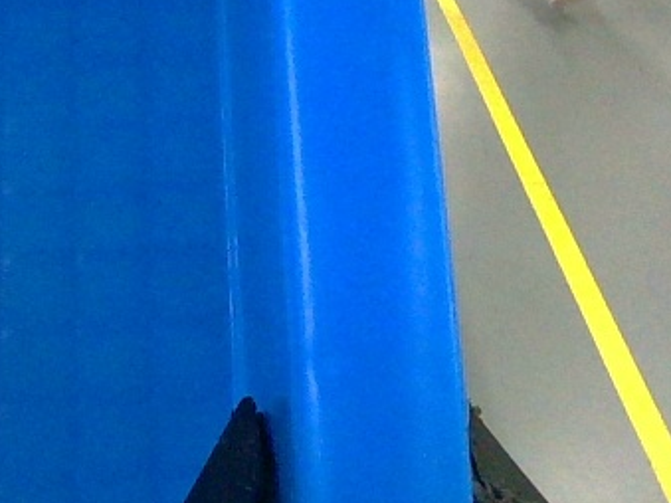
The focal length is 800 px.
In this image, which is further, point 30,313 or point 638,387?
point 638,387

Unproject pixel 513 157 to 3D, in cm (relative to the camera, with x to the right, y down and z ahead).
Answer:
(41.8, -22.2, 189.4)

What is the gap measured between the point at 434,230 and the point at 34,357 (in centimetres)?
16.9

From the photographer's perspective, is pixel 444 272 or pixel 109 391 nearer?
pixel 444 272

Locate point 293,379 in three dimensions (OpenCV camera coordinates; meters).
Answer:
(-0.004, 0.012, 0.073)

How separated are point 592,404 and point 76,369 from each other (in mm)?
1327

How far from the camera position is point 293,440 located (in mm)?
72

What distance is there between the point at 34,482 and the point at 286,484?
0.156 metres

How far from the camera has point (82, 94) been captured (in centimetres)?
23.0

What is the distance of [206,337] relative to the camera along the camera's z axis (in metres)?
0.223

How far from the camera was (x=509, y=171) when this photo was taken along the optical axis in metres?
1.855

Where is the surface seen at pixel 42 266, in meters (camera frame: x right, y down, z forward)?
(-0.083, 0.004, 0.219)

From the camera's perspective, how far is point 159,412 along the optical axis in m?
0.216

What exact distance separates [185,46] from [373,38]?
0.566 ft

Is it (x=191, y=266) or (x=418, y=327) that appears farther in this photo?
(x=191, y=266)

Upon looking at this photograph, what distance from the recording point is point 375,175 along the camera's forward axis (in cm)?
7.6

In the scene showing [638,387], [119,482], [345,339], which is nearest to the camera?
[345,339]

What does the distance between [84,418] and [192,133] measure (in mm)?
88

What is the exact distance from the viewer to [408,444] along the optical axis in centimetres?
7.1

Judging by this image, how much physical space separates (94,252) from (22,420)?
1.96 inches

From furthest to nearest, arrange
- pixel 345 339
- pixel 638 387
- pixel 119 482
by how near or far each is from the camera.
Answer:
pixel 638 387
pixel 119 482
pixel 345 339

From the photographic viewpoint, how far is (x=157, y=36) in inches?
9.36

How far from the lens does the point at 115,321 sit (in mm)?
219
